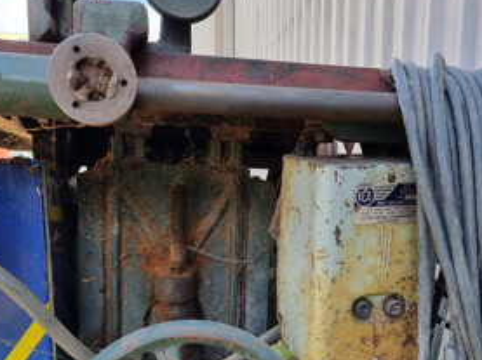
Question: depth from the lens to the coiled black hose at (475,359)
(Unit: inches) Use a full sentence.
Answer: The distance between the lens and the coiled black hose at (475,359) is 40.6 inches.

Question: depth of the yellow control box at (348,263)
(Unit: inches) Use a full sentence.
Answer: The distance between the lens and the yellow control box at (348,263) is 41.4 inches.

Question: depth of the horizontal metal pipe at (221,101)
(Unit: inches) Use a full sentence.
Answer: The distance between the lens and the horizontal metal pipe at (221,101) is 39.5 inches.

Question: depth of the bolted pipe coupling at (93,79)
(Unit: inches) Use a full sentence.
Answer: The distance between the lens and the bolted pipe coupling at (93,79) is 38.1 inches.

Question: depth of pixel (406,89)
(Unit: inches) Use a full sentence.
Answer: The distance between the lens and pixel (406,89) is 40.9 inches.

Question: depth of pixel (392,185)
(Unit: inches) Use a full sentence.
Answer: The distance between the lens and pixel (392,185) is 41.3 inches.

